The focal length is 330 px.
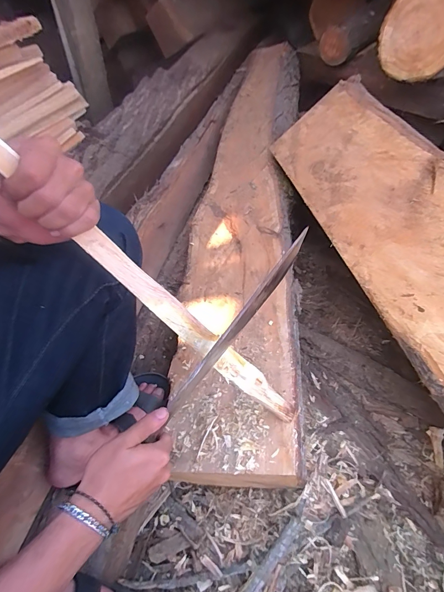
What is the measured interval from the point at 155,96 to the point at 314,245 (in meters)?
0.786

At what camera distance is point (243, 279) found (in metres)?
0.806

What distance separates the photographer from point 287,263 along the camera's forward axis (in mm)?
418

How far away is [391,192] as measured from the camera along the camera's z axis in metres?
0.728

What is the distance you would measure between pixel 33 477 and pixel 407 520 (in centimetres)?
72.5

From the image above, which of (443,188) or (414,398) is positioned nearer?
(443,188)

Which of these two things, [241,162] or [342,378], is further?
[241,162]

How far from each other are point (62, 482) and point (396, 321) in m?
0.679

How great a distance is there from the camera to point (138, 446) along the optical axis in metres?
0.351

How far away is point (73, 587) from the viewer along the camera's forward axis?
477 mm

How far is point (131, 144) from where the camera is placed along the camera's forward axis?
43.23 inches

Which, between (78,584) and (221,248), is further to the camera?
(221,248)

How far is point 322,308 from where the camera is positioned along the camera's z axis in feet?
3.355

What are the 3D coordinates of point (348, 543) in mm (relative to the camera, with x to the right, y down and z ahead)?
(249, 487, 598)

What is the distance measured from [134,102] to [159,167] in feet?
0.805

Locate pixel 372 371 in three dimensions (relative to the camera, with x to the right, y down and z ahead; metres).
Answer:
(0.381, 0.193, 0.806)

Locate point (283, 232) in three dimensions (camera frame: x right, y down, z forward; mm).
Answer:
(163, -156, 870)

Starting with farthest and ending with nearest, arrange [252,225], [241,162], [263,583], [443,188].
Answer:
[241,162] → [252,225] → [443,188] → [263,583]

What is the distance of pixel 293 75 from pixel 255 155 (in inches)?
21.47

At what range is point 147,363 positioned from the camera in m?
0.799

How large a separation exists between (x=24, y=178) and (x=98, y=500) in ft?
0.962

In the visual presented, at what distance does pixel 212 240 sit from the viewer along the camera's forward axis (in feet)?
2.995

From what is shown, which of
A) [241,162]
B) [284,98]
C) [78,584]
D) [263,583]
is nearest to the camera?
[78,584]
